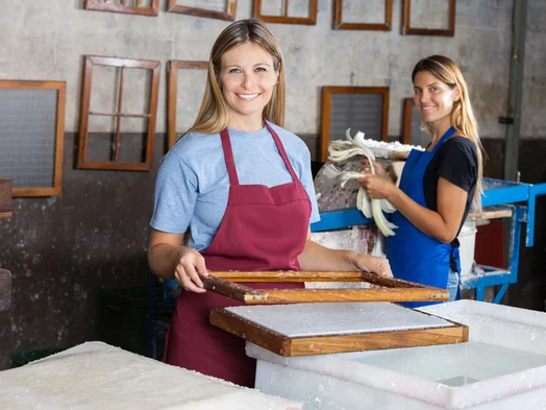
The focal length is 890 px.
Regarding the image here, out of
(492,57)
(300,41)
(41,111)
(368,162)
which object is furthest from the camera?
(492,57)

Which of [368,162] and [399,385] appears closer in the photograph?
[399,385]

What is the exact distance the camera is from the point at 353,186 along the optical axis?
162 inches

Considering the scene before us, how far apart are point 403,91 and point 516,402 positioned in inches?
195

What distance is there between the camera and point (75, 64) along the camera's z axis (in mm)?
5011

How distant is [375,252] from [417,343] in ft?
7.48

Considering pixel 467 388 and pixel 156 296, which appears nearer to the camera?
pixel 467 388

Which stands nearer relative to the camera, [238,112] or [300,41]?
[238,112]

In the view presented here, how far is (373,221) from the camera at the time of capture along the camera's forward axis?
13.3 ft

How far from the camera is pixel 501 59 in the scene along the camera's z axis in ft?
23.2

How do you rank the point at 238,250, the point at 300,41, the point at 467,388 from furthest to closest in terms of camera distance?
the point at 300,41
the point at 238,250
the point at 467,388

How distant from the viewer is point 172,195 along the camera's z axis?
7.90 feet

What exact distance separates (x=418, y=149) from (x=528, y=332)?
212 cm

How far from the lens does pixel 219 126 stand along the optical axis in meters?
2.50

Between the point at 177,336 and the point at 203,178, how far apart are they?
0.43 meters

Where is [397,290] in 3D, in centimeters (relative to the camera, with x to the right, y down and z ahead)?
(27, 19, 195)

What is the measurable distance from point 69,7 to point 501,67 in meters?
3.64

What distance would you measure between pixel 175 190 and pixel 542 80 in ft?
18.5

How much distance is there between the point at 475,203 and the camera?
161 inches

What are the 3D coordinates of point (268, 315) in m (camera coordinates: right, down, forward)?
(-0.01, 0.23, 1.88)

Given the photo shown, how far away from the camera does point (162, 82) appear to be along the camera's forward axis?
5.37 m

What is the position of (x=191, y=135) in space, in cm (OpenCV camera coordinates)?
(-23, -20, 249)

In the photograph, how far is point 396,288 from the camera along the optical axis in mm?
2011
